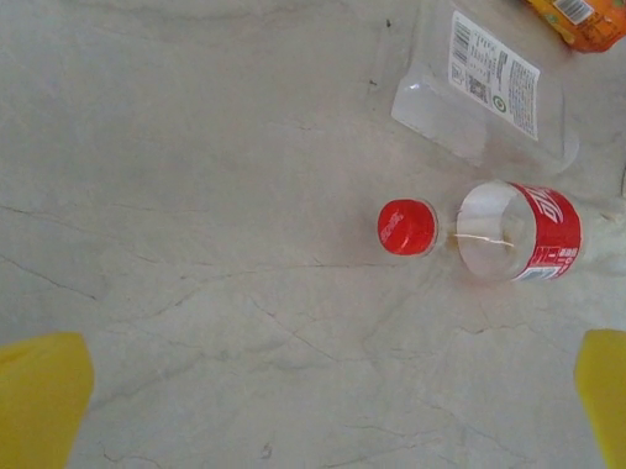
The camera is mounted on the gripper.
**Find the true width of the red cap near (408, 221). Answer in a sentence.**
That'd be about 31 mm.

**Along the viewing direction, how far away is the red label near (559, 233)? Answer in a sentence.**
Its depth is about 285 mm.

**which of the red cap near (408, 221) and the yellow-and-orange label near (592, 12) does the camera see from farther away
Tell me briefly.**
Farther: the yellow-and-orange label

